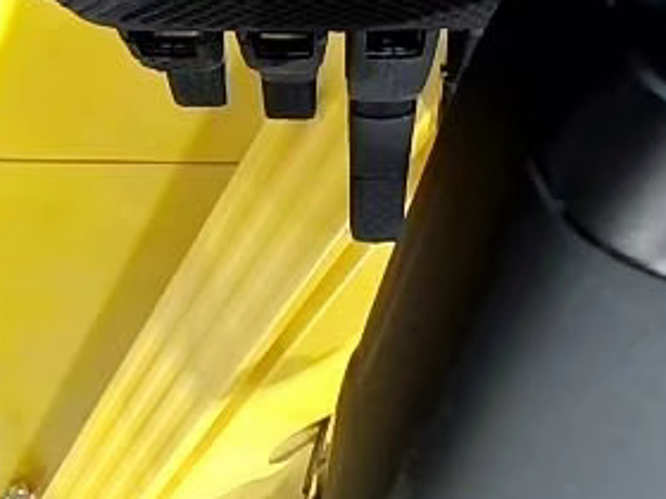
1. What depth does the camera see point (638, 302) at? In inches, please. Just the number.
2.0
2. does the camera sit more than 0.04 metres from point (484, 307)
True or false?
true
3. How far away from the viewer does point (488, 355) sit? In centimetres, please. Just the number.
6.0
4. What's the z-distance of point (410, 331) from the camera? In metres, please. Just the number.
0.070
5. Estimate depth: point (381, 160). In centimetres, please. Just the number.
16.4
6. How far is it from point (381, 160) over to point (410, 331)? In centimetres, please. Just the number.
9.8
